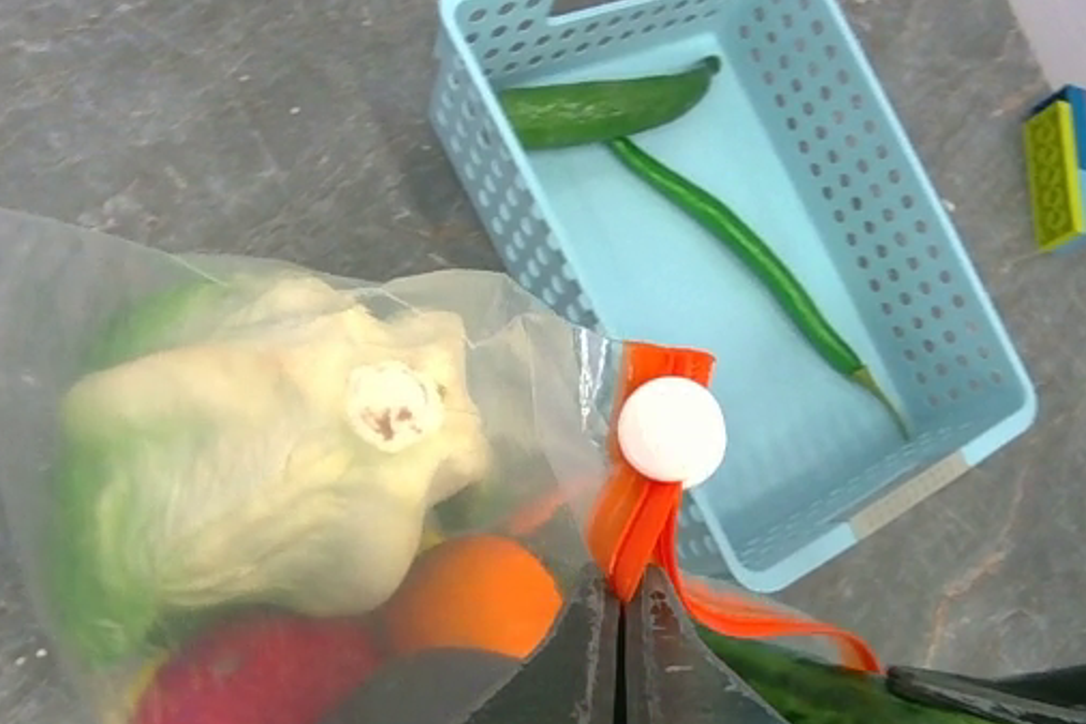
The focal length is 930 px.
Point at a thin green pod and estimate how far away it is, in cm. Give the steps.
Location: (687, 196)
Edges: (627, 138), (875, 378)
Apparent size = sqrt((875 - 627)^2 + (378 - 138)^2) = 345 px
Real size ≈ 19.2 cm
Distance = focal length * real size / apparent size = 930 * 19.2 / 345 = 51.8 cm
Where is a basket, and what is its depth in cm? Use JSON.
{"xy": [790, 140], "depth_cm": 53.4}
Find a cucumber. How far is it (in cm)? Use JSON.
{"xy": [593, 110], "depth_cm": 46.5}
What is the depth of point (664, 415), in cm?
13.6
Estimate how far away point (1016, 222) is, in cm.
62.5
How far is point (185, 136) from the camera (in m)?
0.42
